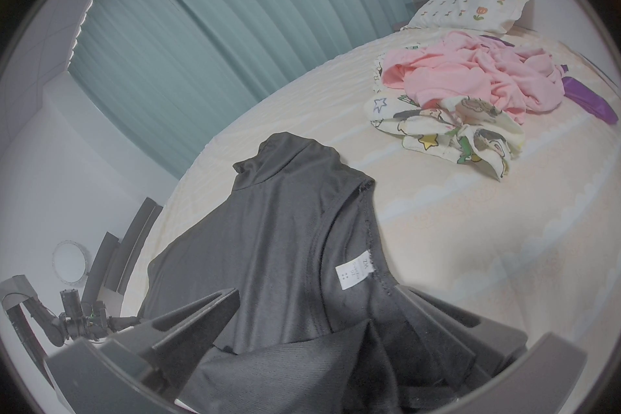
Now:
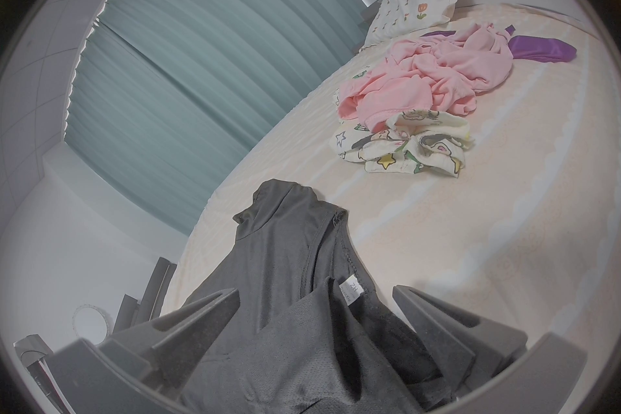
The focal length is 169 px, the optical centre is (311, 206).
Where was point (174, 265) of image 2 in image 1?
[160, 207]
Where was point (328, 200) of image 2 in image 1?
[352, 166]
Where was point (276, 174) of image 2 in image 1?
[291, 128]
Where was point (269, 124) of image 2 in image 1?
[285, 79]
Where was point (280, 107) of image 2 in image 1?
[301, 64]
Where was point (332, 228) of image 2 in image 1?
[356, 196]
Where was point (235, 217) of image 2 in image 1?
[235, 165]
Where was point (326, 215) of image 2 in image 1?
[351, 181]
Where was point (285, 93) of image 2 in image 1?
[310, 51]
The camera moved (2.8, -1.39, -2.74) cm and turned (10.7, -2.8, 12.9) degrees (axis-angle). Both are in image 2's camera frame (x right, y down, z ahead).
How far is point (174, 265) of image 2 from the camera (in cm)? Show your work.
Same point in image 1: (160, 207)
Lens distortion: too large to triangulate
Depth by eye ≈ 179.9 cm
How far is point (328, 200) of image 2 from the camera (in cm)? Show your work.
Same point in image 1: (352, 166)
Lens distortion: small
With the camera's turn undone = (352, 166) rotated by (-10.7, 2.8, -12.9) degrees = (353, 189)
Disparity in x = 353 - 328 = 25 px
Pixels from centre = 353 - 311 = 42 px
Depth = (focal length · move right - pixels from centre · move ahead) / disparity = (169 · 2.8 - 42 · (-2.74)) / 25 = (473.2 - (-115.08)) / 25 = 588.28 / 25 = 23.5 cm
